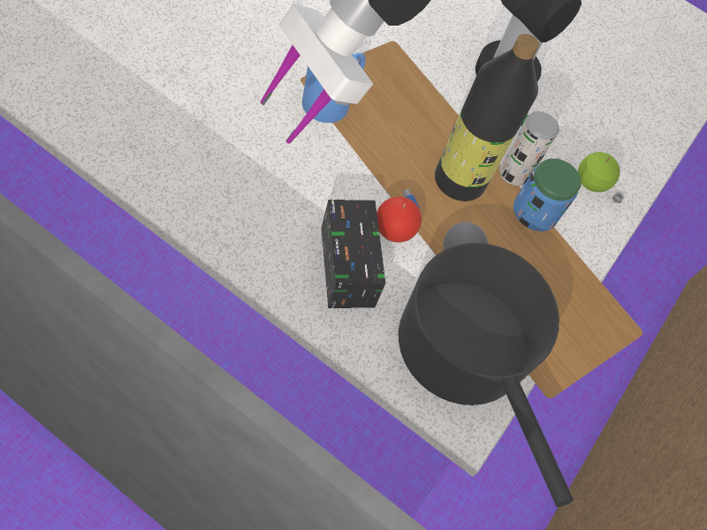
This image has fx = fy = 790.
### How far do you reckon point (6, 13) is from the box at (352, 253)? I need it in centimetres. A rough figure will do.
73 cm

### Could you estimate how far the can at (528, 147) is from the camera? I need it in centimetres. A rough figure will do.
122 cm

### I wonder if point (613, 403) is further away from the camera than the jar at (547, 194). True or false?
true

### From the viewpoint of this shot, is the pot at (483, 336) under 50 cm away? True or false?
false

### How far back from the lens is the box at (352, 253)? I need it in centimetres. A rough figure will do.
110 cm

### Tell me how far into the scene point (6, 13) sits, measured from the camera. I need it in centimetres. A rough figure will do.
130 cm

